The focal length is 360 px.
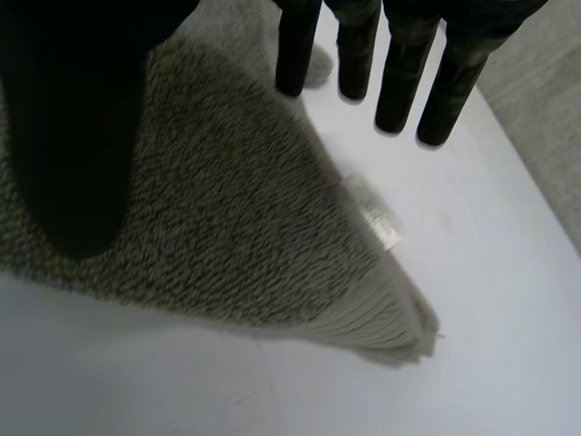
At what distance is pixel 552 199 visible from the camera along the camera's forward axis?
1.675ft

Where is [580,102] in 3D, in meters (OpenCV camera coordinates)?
(0.400, -0.154, 0.484)

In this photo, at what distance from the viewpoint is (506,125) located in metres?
0.552

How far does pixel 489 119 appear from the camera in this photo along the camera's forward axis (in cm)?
53.3

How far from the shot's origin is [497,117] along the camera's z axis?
0.559 metres

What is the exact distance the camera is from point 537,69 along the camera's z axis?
1.698ft

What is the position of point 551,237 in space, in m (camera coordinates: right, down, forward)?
(0.341, 0.029, 0.457)

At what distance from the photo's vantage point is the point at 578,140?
48.6 cm

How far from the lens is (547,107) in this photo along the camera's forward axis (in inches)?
20.12

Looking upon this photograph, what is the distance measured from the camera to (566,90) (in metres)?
0.494

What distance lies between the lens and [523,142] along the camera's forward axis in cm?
53.5

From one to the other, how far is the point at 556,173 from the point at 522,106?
11.1cm

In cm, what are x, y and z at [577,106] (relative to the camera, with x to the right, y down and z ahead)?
(39.8, -14.8, 48.5)
